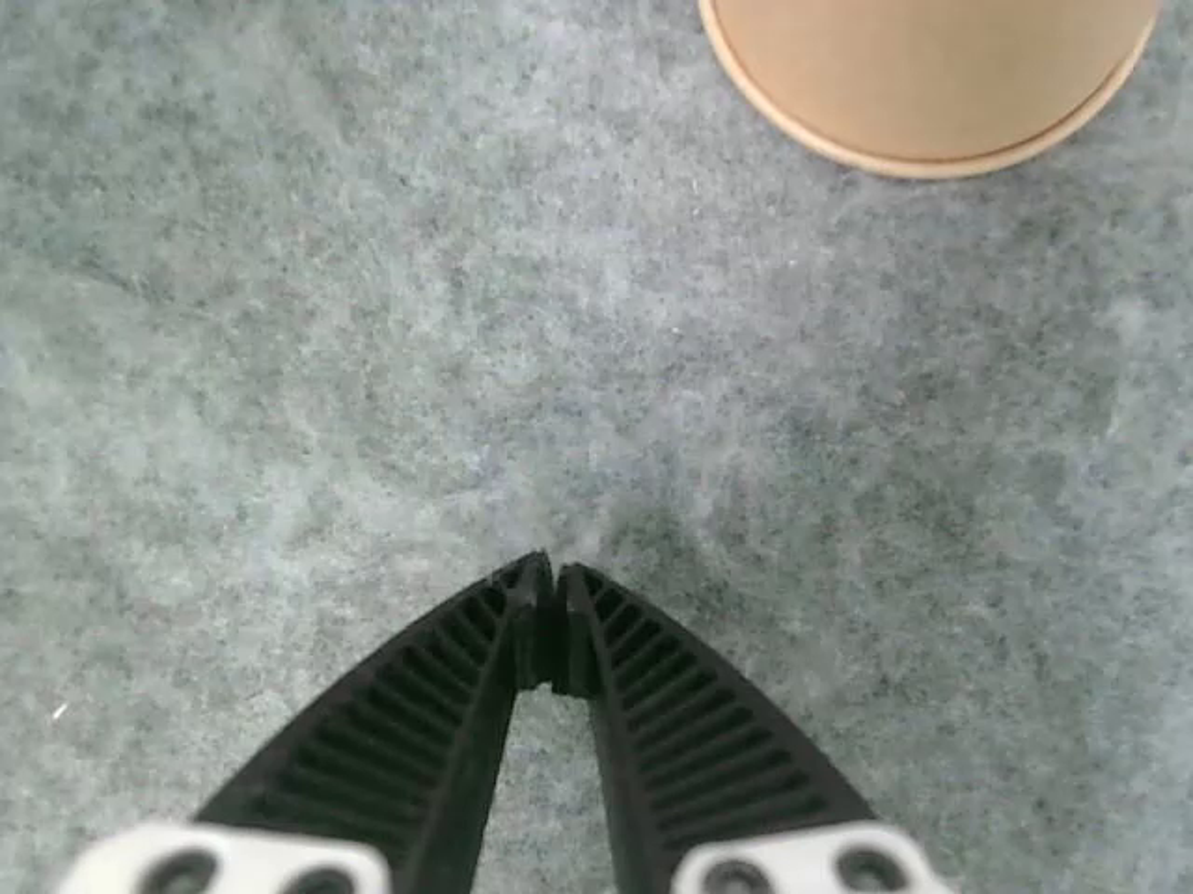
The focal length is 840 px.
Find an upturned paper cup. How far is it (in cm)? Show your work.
Pixel: (929, 75)
Endpoints: (740, 89), (1117, 89)
Apparent size = 1117 − 740 = 377 px
Physical size ≈ 6.1 cm
Distance = focal length × physical size ÷ apparent size = 840 × 6.1 ÷ 377 = 13.6 cm
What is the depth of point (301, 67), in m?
0.14
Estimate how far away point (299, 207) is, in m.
0.14
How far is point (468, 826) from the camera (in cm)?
9.4
